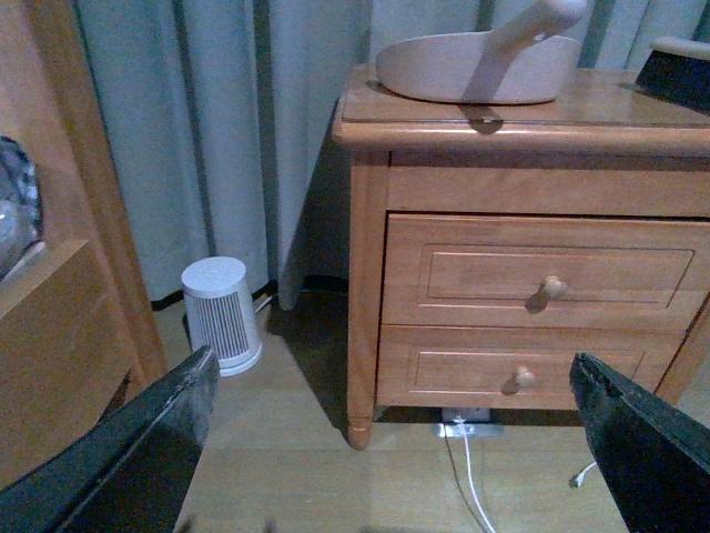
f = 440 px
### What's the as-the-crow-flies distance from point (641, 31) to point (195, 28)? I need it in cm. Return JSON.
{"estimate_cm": 65.0}

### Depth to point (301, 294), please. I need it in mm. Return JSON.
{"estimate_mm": 1002}

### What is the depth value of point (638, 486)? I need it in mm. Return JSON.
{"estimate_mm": 80}

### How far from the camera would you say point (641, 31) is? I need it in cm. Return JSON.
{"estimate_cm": 64.6}

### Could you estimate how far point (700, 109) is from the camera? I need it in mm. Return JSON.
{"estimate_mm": 428}

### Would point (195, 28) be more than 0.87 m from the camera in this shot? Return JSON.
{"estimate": false}

